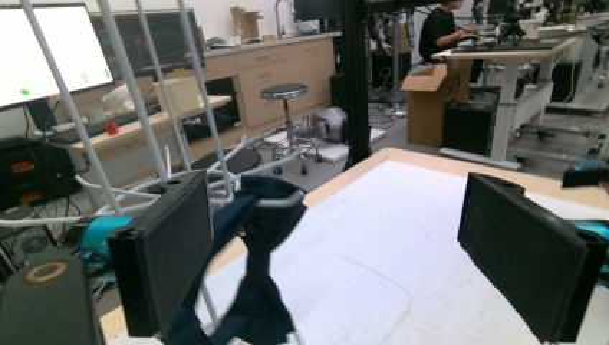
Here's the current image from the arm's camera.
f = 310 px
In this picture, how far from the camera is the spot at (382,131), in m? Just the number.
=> 2.79
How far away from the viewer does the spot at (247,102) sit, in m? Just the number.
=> 2.95
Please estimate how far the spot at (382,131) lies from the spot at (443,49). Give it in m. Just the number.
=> 1.42
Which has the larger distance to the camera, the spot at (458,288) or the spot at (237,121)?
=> spot at (237,121)
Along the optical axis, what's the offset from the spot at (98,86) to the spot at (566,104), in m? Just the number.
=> 1.23
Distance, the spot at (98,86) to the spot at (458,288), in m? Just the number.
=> 1.69
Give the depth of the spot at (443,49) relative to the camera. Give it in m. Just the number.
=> 3.40
